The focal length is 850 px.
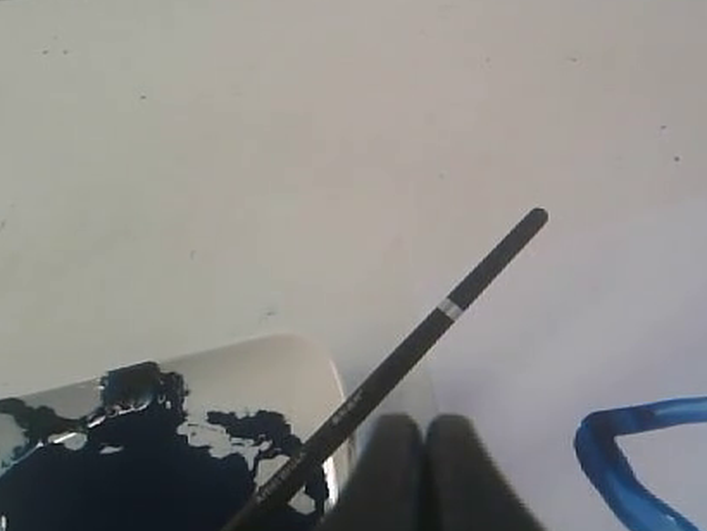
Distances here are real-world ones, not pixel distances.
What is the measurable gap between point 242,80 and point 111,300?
0.591 ft

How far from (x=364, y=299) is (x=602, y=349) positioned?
12.1 centimetres

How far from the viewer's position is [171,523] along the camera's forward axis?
0.375m

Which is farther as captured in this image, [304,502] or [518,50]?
[518,50]

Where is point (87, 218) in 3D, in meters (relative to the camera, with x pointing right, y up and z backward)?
(-0.164, 0.029, -0.539)

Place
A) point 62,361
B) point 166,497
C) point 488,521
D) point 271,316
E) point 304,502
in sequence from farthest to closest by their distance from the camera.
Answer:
point 62,361, point 271,316, point 166,497, point 304,502, point 488,521

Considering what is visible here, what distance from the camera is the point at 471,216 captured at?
42.9 centimetres

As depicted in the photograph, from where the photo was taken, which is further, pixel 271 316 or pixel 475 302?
pixel 271 316

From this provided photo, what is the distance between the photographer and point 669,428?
0.325 meters

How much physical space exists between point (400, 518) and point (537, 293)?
1.008 ft

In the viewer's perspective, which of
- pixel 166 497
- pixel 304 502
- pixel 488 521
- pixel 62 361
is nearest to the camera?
pixel 488 521

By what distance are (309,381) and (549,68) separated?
230 millimetres

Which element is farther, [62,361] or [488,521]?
[62,361]

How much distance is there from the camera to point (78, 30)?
0.696m

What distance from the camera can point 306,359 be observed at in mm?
384

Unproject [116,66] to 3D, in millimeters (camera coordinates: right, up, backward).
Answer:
(-174, 147, -640)

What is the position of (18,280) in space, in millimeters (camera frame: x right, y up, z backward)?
(-199, -9, -524)

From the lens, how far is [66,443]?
1.372ft

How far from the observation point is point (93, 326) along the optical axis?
1.563 feet

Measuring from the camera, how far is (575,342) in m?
0.364

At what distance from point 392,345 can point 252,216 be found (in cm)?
13.5

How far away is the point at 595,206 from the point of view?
406 mm

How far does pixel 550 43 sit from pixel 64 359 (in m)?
0.324
